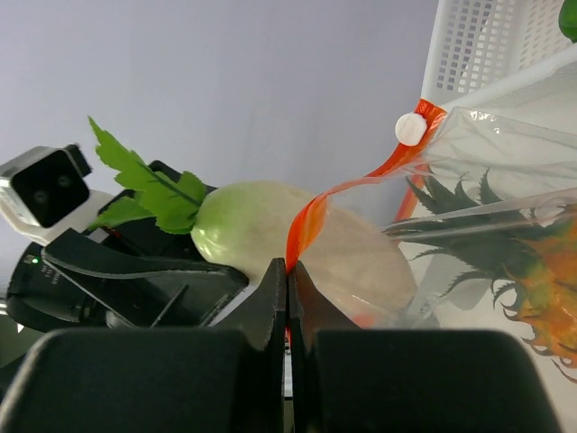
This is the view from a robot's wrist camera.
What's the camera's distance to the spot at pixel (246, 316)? 3.4 in
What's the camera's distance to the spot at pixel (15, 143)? 24.0 in
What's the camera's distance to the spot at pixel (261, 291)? 4.1 in
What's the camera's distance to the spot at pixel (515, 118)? 17.5 in
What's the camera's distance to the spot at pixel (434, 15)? 22.3 in
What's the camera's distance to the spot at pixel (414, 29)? 22.6 in
